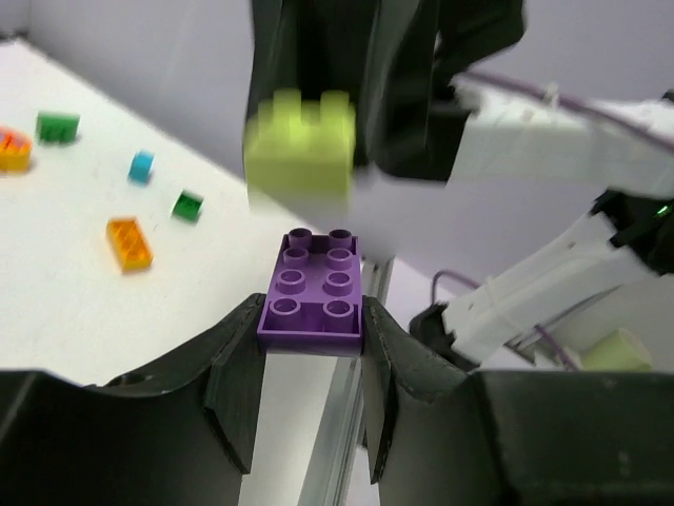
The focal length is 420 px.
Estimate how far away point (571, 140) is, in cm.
29.7
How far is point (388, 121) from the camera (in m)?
0.19
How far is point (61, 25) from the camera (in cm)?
67.7
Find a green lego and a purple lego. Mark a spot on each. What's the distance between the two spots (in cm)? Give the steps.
Green lego: pixel (55, 127), depth ~ 53.0 cm
Purple lego: pixel (312, 311), depth ~ 13.2 cm
Gap across the image ~ 39.6 cm
Depth gap = 53.0 - 13.2 = 39.8 cm
Total distance = sqrt(gap across the image**2 + depth gap**2) = sqrt(39.6**2 + 39.8**2) = 56.1 cm
